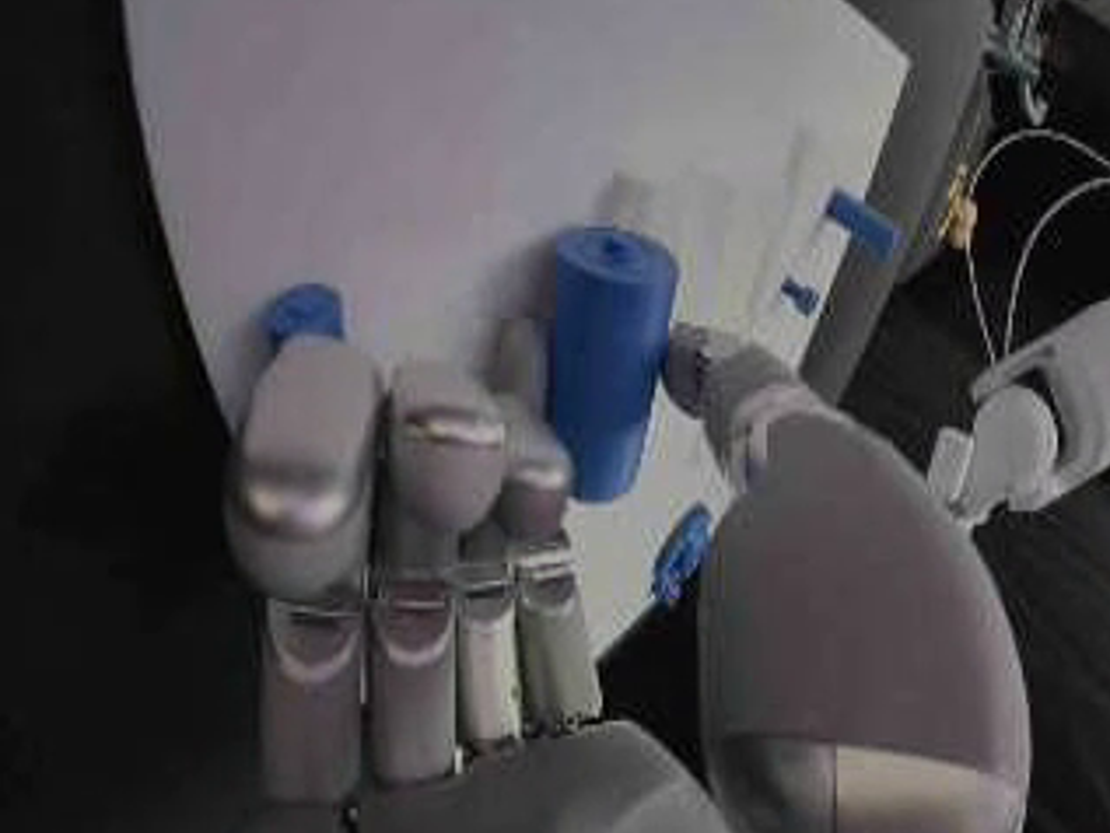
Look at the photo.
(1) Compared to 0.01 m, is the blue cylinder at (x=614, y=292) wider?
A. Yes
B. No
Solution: A
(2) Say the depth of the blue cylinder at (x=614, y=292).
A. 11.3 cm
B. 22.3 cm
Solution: A
